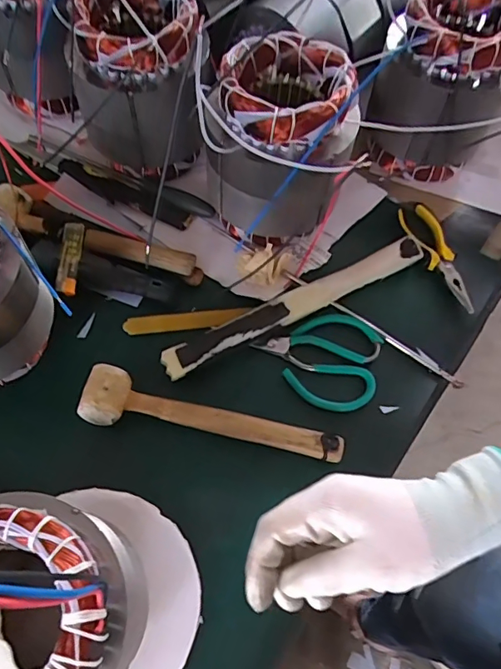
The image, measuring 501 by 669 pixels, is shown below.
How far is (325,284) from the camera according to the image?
56.6 cm

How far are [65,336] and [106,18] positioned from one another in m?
0.360

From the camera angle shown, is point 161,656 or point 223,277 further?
point 223,277

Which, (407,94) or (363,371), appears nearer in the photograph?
(363,371)

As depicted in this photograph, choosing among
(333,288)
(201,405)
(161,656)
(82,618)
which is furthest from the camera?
(333,288)

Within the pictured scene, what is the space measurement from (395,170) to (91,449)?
541 millimetres

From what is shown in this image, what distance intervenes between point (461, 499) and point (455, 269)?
388 mm

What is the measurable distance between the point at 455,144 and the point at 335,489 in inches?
18.23

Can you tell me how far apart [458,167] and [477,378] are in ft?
2.936

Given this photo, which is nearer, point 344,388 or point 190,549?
point 190,549

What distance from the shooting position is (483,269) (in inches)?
24.83

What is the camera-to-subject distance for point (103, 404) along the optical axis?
0.478m

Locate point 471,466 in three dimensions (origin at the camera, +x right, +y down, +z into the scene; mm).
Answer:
(134, 80, 302)

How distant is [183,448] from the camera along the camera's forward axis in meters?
0.487

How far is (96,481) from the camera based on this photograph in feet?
1.554

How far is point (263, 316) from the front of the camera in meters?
0.542

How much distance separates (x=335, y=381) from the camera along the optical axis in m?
0.544

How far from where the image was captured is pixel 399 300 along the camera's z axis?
597 mm

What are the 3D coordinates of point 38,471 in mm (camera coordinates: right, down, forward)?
(-210, 137, 480)

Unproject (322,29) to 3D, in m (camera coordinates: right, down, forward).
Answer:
(0.089, -0.379, 0.657)

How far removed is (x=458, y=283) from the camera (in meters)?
0.603

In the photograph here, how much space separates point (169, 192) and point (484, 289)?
0.405 m

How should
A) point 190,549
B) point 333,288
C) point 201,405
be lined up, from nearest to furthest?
1. point 190,549
2. point 201,405
3. point 333,288
